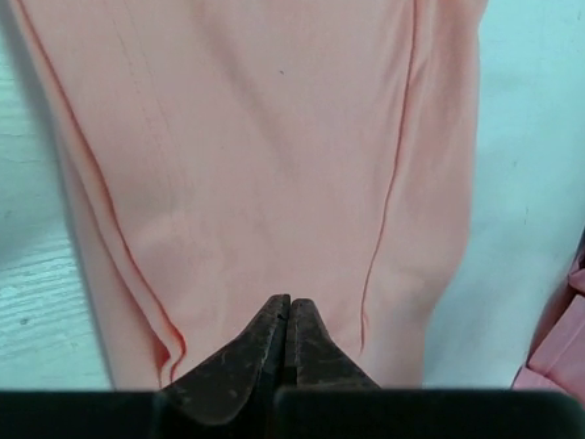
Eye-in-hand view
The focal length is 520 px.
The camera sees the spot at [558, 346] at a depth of 53.6 cm.
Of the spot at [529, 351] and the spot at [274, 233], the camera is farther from the spot at [529, 351].
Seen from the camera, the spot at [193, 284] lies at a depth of 18.7 cm.
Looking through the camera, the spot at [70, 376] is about 17.1 cm away.
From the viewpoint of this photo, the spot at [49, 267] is 15.8 cm away.
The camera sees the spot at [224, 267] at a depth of 19.5 cm.
